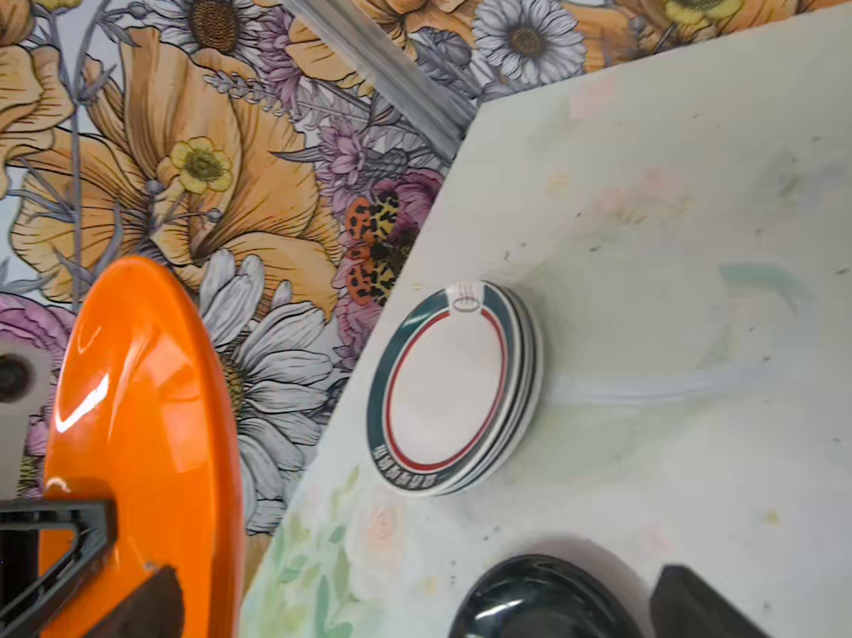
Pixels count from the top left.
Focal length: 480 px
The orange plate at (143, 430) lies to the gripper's left.
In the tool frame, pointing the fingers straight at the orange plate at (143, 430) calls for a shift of 0.10 metres left and 0.02 metres down.
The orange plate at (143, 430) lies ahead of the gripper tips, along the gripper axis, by 0.08 metres.
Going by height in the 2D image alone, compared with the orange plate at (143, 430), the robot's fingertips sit lower.
